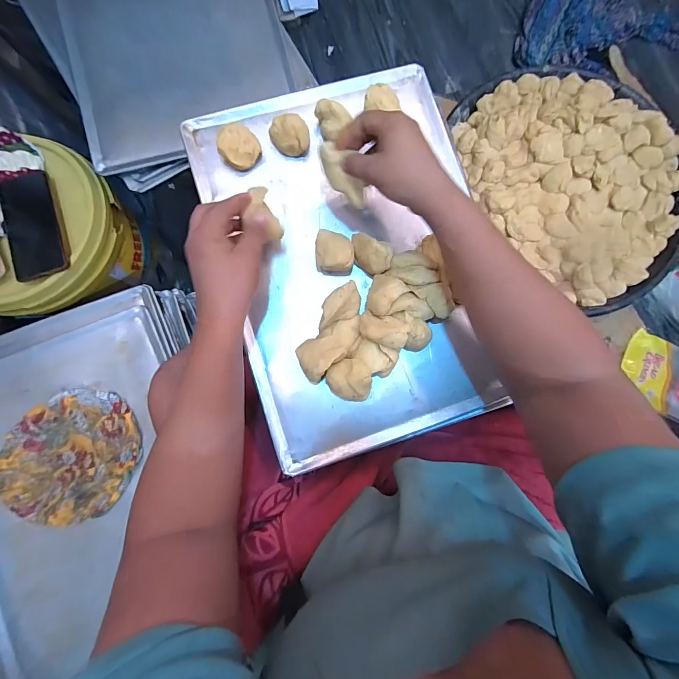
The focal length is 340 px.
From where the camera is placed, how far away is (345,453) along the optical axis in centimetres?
40.0

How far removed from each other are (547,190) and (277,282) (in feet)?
2.065

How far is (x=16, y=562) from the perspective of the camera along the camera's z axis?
1.790ft

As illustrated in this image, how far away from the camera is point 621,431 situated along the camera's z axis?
0.259m

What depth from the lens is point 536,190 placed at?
68.8 centimetres

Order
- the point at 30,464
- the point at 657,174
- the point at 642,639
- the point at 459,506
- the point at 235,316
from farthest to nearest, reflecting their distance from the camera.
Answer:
the point at 657,174, the point at 30,464, the point at 459,506, the point at 235,316, the point at 642,639

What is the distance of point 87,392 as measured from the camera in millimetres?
552

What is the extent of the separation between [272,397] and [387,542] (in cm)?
19.4

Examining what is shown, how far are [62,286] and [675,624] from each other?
28.89 inches

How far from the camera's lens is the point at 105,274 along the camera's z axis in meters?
0.593

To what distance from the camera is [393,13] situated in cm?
89.8

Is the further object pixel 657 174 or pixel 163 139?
pixel 657 174

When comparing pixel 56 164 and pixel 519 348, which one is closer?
pixel 519 348

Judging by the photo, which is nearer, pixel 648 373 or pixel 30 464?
pixel 30 464

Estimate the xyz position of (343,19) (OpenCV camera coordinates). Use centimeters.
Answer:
(1.7, -86.4, 89.6)

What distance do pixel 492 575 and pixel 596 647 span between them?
7.4 cm

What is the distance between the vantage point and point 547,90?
0.714 meters

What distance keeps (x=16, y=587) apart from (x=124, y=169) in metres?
0.630

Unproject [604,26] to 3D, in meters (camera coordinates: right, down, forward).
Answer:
(0.729, -0.855, 0.858)

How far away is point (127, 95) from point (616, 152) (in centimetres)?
91.2

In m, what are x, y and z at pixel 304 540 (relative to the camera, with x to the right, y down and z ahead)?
(-0.036, 0.224, 0.393)

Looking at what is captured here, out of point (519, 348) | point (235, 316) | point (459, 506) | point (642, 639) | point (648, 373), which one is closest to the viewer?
point (642, 639)

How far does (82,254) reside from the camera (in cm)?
54.6
